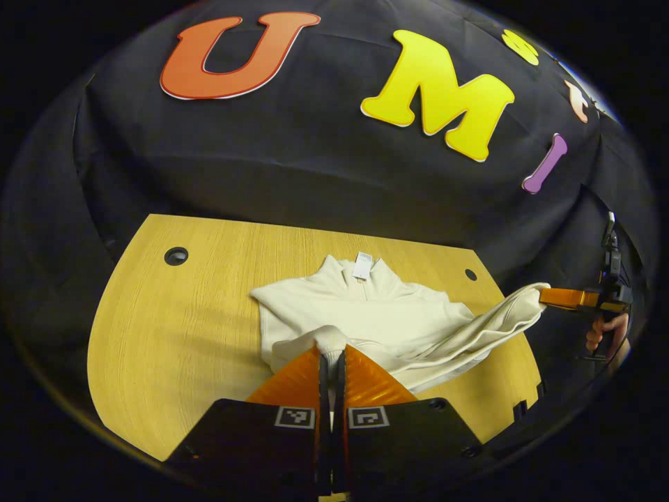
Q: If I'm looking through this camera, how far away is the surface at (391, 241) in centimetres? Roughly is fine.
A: 63cm.
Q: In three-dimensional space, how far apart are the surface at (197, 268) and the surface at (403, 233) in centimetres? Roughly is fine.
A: 54cm.
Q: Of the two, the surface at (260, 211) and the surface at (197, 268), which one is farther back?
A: The surface at (260, 211).
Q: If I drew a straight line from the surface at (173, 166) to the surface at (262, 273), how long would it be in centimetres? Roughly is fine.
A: 35cm.
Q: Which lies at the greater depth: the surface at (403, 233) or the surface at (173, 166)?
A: The surface at (403, 233).
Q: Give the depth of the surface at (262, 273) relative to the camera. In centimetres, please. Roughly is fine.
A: 42cm.
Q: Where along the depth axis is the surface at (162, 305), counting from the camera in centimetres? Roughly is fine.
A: 29cm.
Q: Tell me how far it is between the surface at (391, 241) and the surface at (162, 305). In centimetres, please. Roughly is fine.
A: 59cm.
